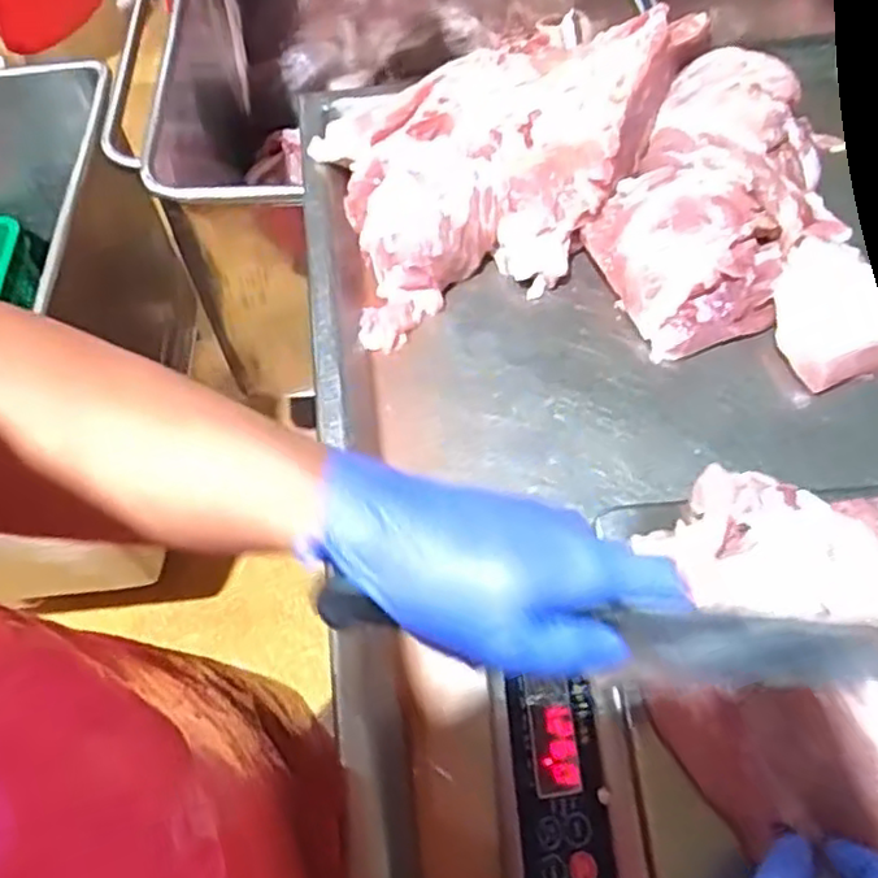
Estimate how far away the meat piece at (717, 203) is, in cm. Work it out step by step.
Edge pixels: (681, 72), (771, 328)
Actual size ≈ 23.2 cm
Size in pixels = √((771 − 681)² + (328 − 72)²) = 271 px
Focal length ≈ 780 px
Distance = focal length × actual size / size in pixels = 780 × 23.2 / 271 = 66.8 cm
